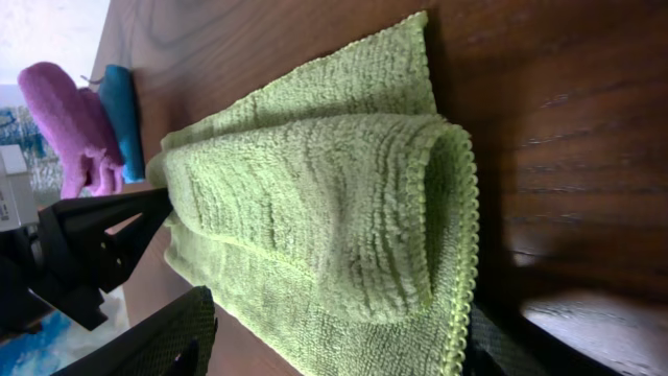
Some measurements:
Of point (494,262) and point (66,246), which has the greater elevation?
point (66,246)
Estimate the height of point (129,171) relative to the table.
0.017 m
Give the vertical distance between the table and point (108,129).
0.031 m
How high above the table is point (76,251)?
0.083 m
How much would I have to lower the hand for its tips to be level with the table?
0.031 m
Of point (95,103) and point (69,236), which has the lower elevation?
point (95,103)
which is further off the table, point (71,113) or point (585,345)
point (71,113)
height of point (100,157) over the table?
0.044 m
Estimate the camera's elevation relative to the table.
0.084 m
